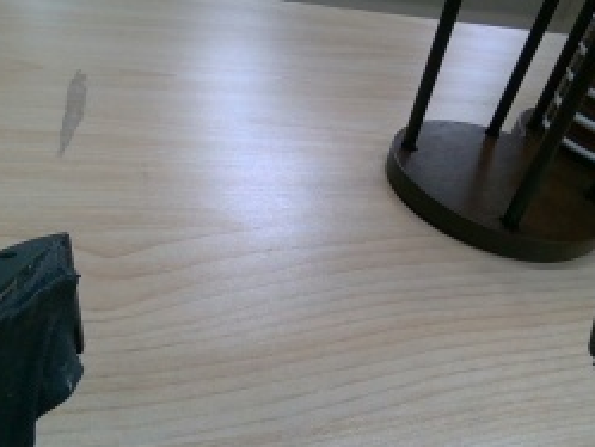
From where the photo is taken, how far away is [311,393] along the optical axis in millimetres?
149

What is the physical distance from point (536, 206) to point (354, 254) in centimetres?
9.6

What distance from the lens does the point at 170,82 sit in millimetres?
302

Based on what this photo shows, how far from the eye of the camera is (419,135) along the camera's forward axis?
280mm

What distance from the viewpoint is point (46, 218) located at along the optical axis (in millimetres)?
187

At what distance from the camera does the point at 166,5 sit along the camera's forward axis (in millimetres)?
415

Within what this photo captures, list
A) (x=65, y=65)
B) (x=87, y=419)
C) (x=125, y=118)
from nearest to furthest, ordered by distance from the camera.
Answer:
(x=87, y=419)
(x=125, y=118)
(x=65, y=65)

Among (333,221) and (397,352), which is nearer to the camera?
(397,352)

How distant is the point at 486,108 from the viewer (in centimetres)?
36.2

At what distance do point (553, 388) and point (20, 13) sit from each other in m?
0.379

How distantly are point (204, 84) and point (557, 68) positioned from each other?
20.0 centimetres

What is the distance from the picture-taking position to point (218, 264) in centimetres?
18.6

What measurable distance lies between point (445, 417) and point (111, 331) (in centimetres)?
10.2

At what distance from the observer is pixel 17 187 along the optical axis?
0.199 metres

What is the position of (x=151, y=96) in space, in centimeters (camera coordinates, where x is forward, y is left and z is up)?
(28.3, 8.0, 6.9)

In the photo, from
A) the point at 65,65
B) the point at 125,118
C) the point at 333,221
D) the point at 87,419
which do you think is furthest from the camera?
the point at 65,65

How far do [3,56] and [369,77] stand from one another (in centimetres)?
22.9

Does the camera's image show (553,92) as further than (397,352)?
Yes

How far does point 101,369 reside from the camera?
0.141 metres

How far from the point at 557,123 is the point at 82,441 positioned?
19.0 cm

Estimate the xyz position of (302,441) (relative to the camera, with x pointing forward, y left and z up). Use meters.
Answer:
(0.136, -0.001, -0.058)

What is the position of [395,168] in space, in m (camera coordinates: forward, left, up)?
(0.250, -0.046, 0.026)
